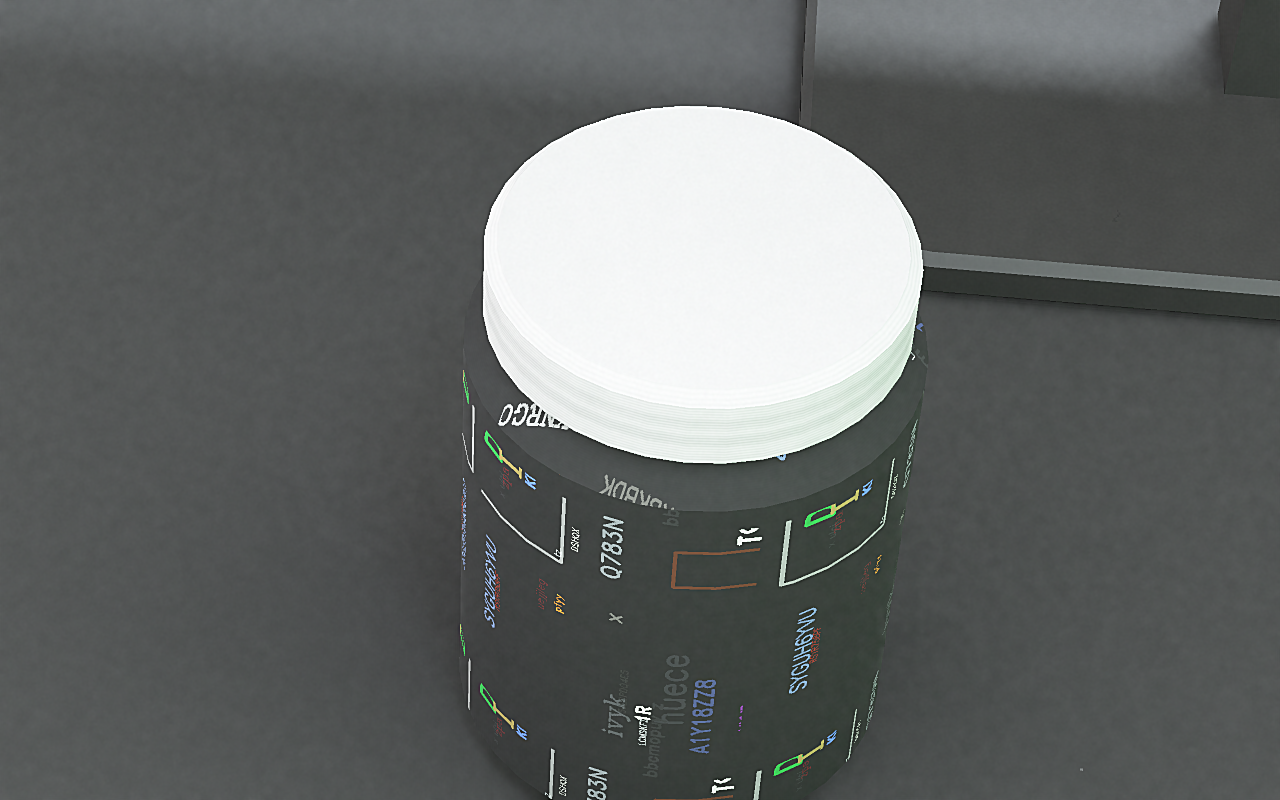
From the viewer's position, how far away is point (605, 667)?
19.32 inches

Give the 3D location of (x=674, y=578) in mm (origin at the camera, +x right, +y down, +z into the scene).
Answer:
(5, 26, 473)

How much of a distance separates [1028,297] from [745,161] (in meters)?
0.139

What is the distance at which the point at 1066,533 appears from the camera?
0.573 meters

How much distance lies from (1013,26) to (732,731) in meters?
0.208

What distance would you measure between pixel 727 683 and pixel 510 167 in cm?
17.1

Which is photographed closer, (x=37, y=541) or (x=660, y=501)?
(x=660, y=501)

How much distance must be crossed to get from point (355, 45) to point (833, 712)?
207 millimetres

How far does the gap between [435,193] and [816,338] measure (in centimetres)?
18.1

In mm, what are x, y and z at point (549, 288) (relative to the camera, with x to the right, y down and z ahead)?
(-13, -16, 464)

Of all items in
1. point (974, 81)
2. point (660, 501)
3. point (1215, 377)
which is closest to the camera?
point (660, 501)

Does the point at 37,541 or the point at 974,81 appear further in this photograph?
the point at 974,81

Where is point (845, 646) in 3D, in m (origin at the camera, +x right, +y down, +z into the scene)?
(0.031, 0.038, 0.500)

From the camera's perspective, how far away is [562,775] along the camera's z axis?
1.685 ft

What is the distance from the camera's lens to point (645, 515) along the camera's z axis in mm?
465

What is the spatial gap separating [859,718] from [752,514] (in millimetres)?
71

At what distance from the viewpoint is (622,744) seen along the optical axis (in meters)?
0.502

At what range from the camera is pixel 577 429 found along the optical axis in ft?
1.517

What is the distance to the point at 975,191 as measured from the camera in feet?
2.031

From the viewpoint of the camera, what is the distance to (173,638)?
1.793ft

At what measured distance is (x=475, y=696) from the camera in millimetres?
524

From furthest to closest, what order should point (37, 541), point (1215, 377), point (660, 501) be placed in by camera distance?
point (1215, 377), point (37, 541), point (660, 501)
